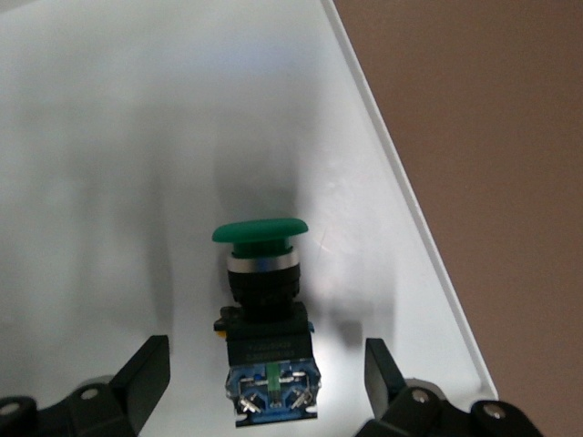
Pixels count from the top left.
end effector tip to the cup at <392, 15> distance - can't see any cup
